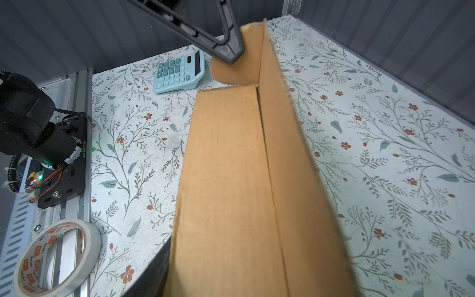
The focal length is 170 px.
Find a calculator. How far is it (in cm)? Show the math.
Position in the image: (180, 73)
Opposite edges: (153, 83), (204, 66)
Size in pixels = √((204 - 153)² + (83 - 66)²) = 54 px
Physical size ≈ 14.1 cm
Depth = focal length · physical size / size in pixels = 170 · 14.1 / 54 = 44.4 cm
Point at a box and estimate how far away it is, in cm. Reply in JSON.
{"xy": [258, 241], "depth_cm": 6.4}
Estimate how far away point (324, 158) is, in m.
0.308
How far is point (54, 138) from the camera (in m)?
0.297
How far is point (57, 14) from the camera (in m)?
0.422
